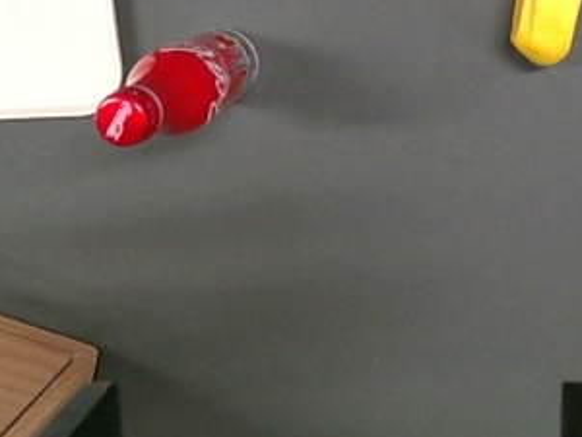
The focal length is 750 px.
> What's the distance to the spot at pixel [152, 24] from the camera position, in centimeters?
In camera coordinates, the spot at pixel [152, 24] has a depth of 54 cm.
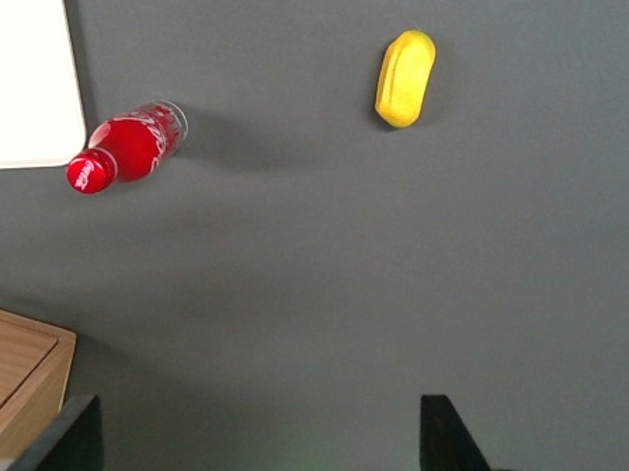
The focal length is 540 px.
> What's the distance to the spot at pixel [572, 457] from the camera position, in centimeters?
In camera coordinates, the spot at pixel [572, 457] has a depth of 66 cm.
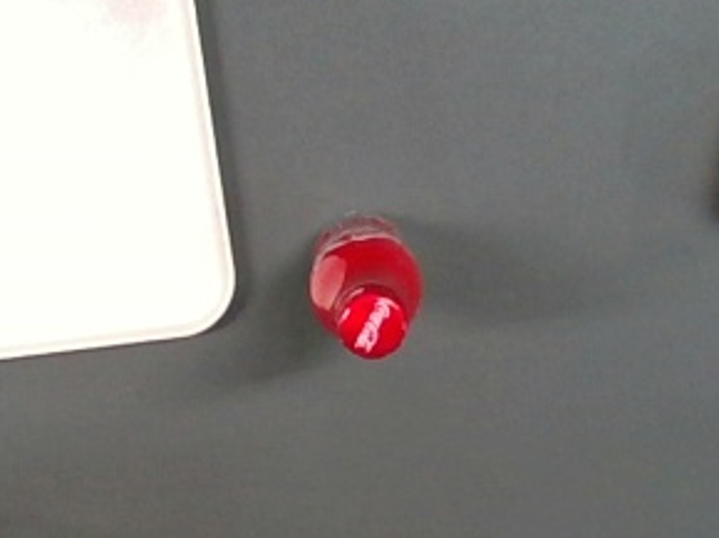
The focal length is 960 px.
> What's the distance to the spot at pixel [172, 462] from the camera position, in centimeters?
In camera coordinates, the spot at pixel [172, 462] has a depth of 56 cm.
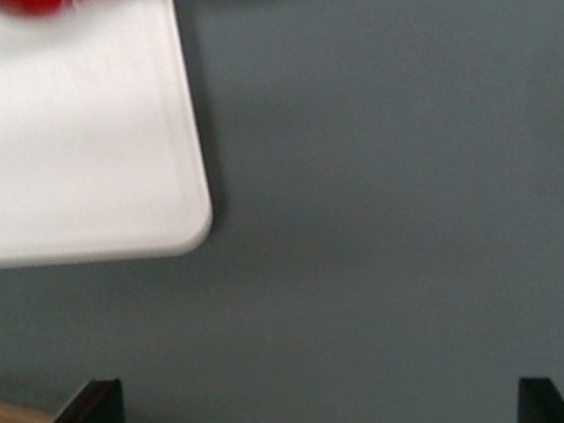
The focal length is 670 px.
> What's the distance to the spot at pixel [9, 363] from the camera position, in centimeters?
In camera coordinates, the spot at pixel [9, 363] has a depth of 56 cm.
